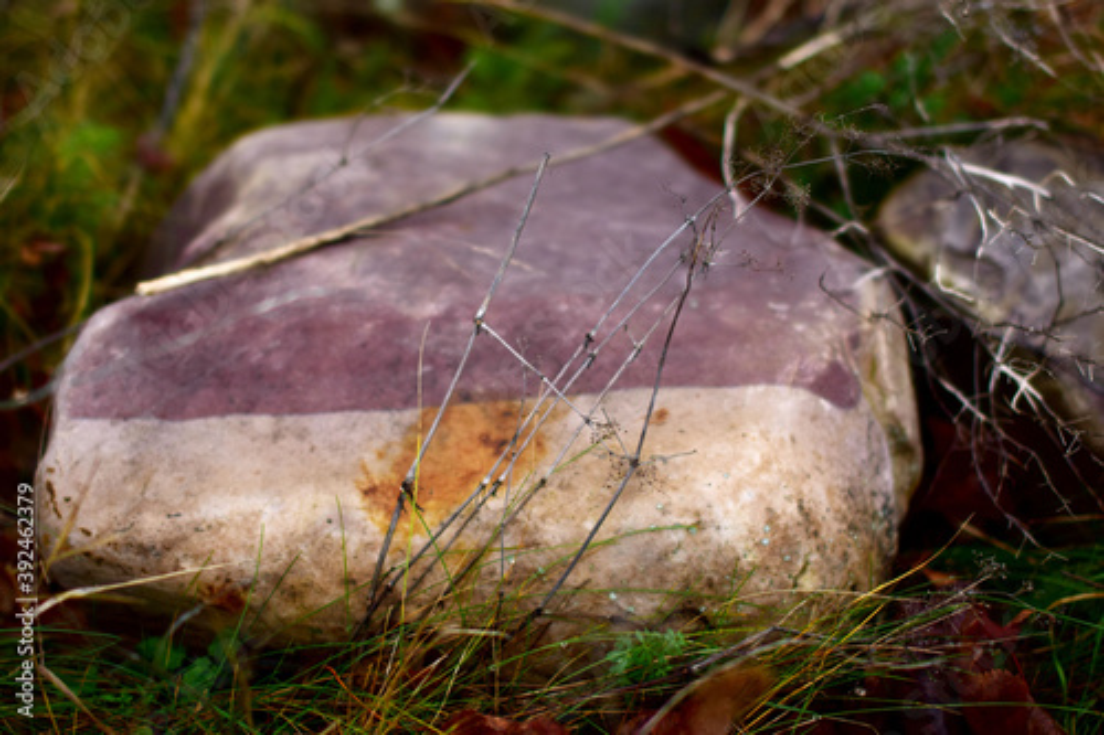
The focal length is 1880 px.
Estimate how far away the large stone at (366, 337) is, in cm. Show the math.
Edge pixels: (55, 392), (916, 392)
True span ≈ 34.8 cm
Span in the image = 916 - 55 = 861 px
Depth = focal length × true span / span in the image = 1880 × 34.8 / 861 = 76.0 cm
